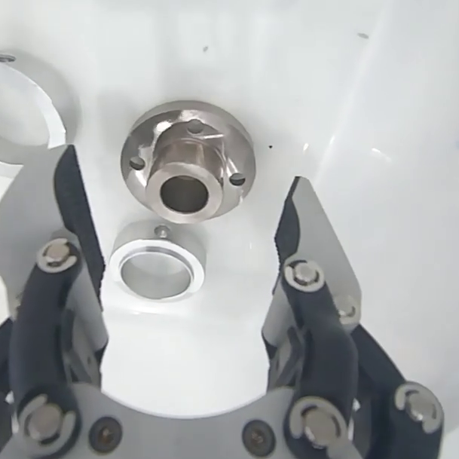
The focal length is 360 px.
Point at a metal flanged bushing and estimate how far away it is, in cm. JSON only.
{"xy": [188, 161], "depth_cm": 12.9}
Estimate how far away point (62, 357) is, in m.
0.069
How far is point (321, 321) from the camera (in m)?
0.078
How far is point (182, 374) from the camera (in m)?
0.267
